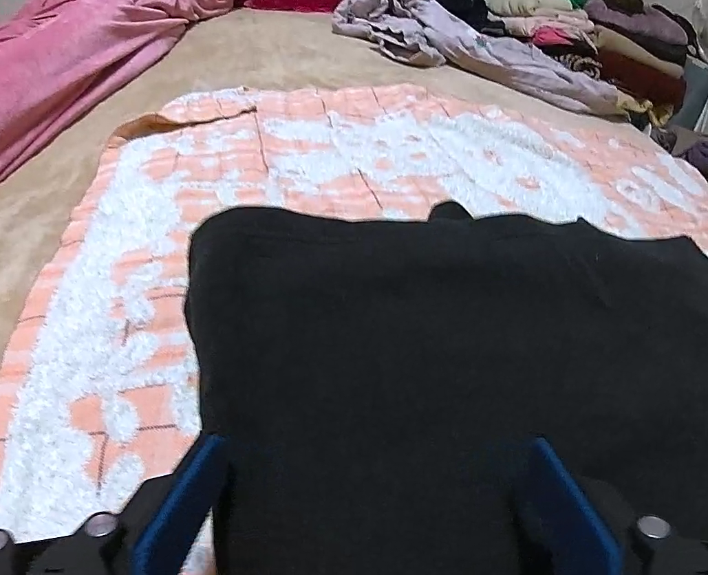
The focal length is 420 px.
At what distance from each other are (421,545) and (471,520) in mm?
20

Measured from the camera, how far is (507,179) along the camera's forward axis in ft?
1.257

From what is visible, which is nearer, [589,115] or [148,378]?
[148,378]

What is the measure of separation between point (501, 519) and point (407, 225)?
0.507ft

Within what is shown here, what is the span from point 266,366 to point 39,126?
1.512 feet

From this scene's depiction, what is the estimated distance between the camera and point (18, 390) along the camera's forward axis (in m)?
0.157

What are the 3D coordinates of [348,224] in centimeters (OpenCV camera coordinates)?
(-0.3, -3.2, 21.5)

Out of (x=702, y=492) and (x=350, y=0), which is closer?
(x=702, y=492)

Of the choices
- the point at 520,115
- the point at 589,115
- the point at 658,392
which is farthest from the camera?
the point at 589,115

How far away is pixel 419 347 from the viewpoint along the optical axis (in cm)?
17.4

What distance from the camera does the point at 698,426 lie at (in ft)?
0.527

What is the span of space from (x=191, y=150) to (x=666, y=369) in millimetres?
400

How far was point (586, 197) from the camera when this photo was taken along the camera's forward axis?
1.291ft

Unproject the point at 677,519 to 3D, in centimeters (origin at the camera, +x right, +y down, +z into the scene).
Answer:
(14.2, 9.9, 12.4)

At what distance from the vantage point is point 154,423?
16.2 cm

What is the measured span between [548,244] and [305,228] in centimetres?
14.1

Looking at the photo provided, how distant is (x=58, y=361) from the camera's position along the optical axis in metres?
0.174

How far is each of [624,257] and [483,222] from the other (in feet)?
0.367

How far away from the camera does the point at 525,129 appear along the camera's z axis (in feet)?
1.682

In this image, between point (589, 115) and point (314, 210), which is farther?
point (589, 115)

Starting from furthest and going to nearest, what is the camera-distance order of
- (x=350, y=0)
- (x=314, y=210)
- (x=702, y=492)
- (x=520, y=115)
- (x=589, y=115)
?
(x=350, y=0)
(x=589, y=115)
(x=520, y=115)
(x=314, y=210)
(x=702, y=492)

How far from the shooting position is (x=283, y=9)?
1270 mm

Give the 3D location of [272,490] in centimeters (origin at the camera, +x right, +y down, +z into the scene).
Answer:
(-2.7, 6.5, 12.3)
